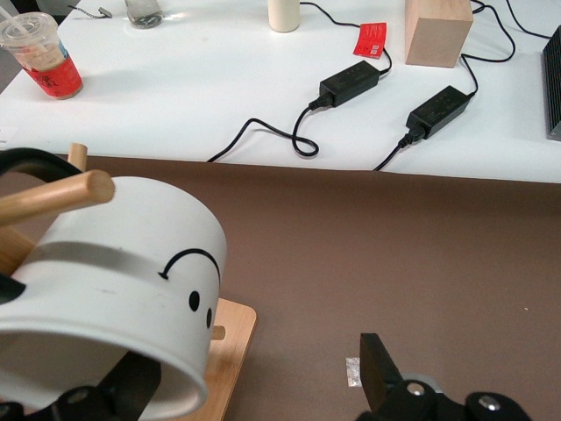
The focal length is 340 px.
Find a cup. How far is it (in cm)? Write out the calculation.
Pixel: (145, 13)
Endpoints: (127, 14), (162, 14)
Size in pixels = 162 − 127 = 35 px
Physical size ≈ 7.5 cm
Depth = focal length × physical size / size in pixels = 340 × 7.5 / 35 = 72.9 cm
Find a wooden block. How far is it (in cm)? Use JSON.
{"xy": [436, 24], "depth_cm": 60.1}
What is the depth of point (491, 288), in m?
0.41
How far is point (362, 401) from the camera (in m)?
0.35
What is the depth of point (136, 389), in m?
0.13
